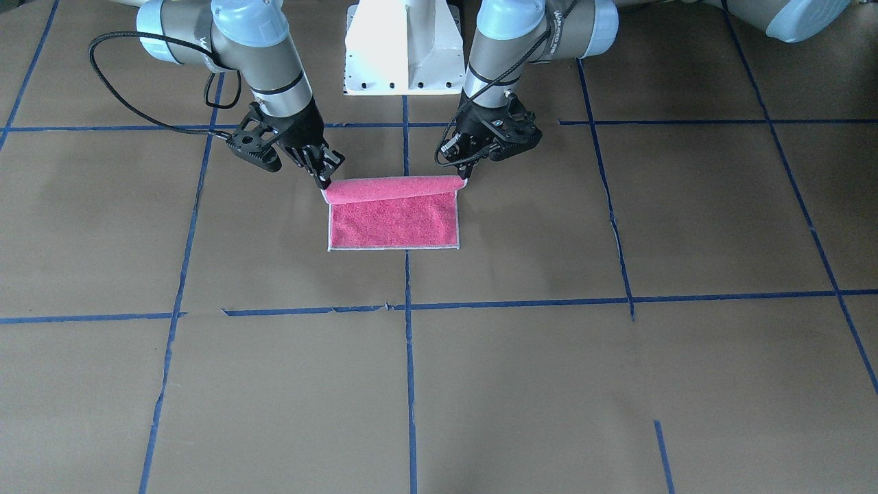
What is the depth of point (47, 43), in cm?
103.2
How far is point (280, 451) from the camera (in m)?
0.733
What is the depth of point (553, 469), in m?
0.734
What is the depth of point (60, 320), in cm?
79.8
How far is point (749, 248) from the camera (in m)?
0.915
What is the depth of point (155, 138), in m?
0.960
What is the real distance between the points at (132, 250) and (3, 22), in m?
0.693
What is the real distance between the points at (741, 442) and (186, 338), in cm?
92.5
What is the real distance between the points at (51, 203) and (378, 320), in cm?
65.5
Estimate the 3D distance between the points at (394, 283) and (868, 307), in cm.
87.0
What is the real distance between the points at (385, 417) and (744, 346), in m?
0.635
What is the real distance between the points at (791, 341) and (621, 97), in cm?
59.0
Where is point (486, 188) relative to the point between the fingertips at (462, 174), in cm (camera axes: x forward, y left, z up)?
9.0, -5.2, -1.3
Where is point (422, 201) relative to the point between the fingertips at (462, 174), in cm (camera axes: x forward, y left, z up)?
6.4, 7.5, -4.1
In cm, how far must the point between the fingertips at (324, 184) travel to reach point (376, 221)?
12.2
